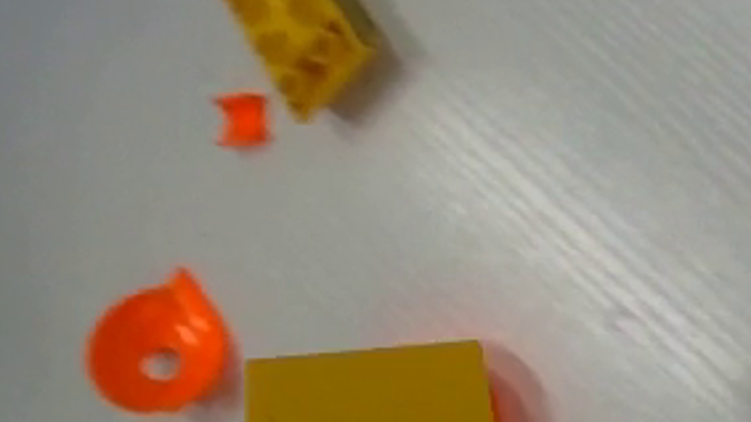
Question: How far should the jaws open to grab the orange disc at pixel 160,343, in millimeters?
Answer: 48 mm.

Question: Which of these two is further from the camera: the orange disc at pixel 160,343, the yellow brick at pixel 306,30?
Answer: The orange disc.

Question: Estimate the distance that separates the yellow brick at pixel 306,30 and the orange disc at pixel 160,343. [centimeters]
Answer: 12.5 cm.

